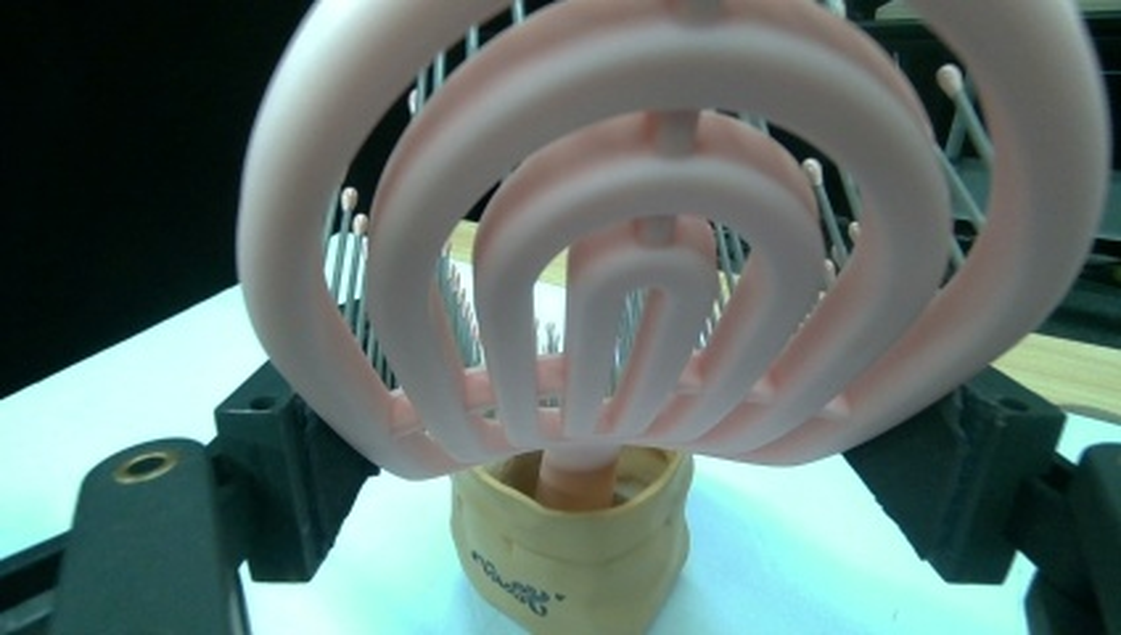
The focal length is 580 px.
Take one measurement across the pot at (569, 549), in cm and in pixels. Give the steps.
True span ≈ 7.9 cm
Edges: (453, 541), (688, 541)
Span in the image = 688 − 453 = 235 px
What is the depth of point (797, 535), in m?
0.22
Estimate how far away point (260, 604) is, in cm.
22.0
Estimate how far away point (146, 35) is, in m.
0.85
